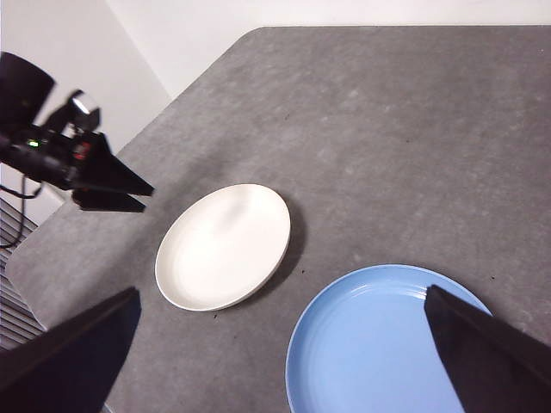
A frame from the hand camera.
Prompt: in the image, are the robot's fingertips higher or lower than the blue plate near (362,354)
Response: Higher

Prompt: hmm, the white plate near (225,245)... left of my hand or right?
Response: Left

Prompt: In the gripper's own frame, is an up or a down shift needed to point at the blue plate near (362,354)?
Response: Down

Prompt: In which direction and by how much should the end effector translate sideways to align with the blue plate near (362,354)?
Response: 0.078 metres to the right

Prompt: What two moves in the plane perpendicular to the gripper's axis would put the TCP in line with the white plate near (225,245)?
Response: 0.081 metres to the left, then 0.178 metres down

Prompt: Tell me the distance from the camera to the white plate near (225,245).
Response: 0.545 metres

